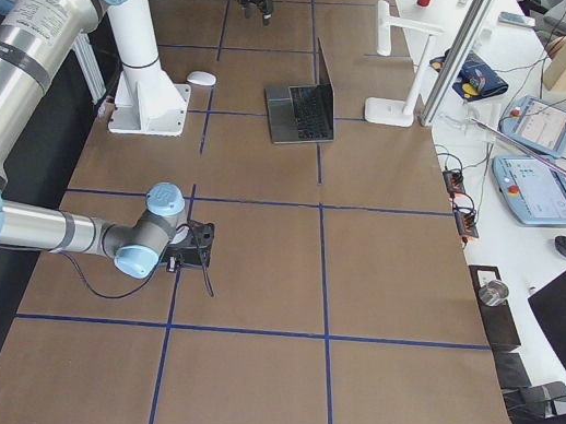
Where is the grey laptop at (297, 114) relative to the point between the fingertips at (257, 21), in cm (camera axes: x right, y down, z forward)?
15.0, 29.1, 9.7
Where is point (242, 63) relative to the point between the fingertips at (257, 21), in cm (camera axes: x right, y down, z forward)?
-5.4, 3.8, 28.7
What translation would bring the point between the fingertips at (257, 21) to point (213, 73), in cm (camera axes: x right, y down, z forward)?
-16.6, 10.1, 22.1
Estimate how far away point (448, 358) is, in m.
0.977
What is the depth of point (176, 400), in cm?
92.5
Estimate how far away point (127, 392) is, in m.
0.933
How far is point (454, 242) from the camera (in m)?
1.167
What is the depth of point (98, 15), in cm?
59.6
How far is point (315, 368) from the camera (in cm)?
96.1
